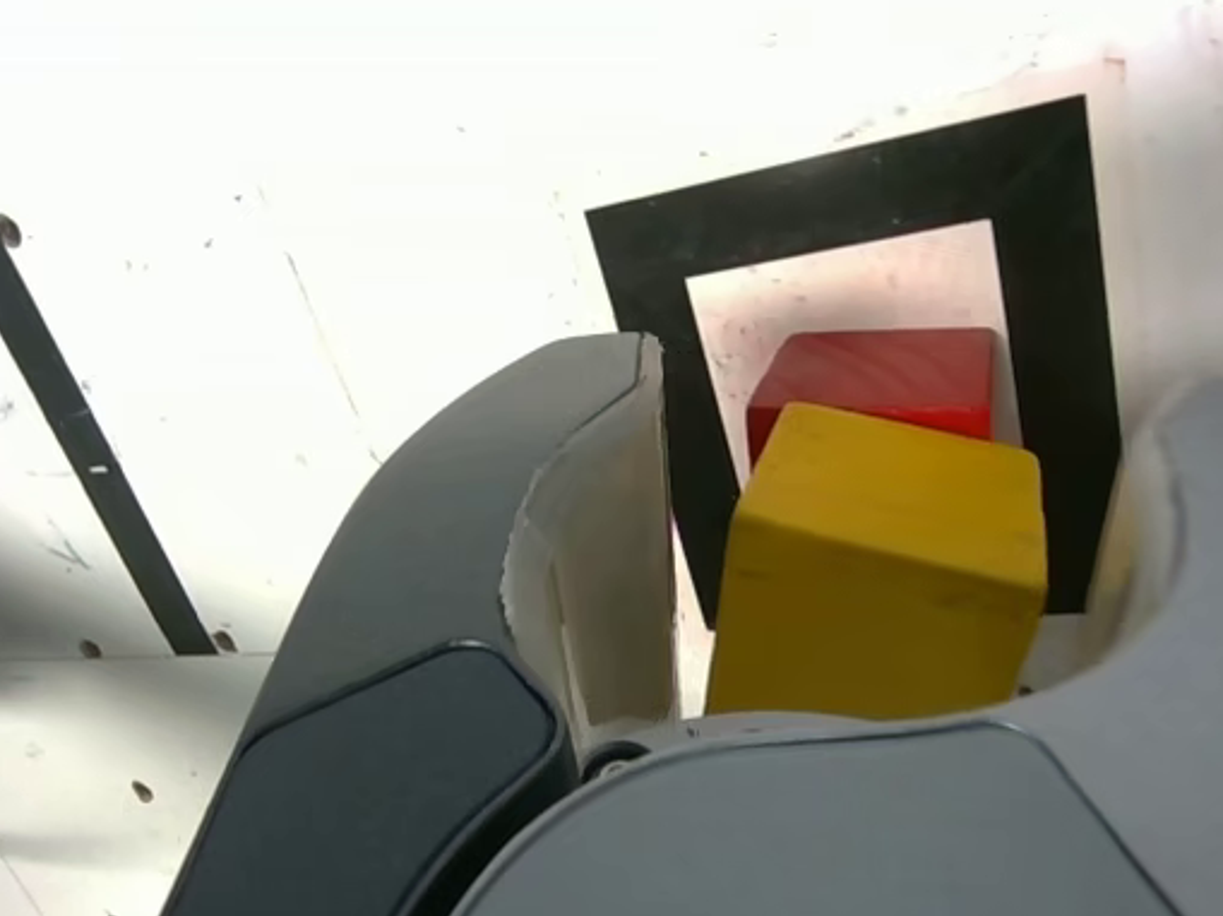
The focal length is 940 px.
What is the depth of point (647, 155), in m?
0.190
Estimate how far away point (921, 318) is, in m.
0.186
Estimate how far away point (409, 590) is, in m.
0.081
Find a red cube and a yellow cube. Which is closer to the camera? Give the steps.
Red cube: pixel (907, 376), depth ≈ 16.5 cm
Yellow cube: pixel (885, 573), depth ≈ 12.1 cm
Depths: 12.1 < 16.5
Closer to the camera: yellow cube
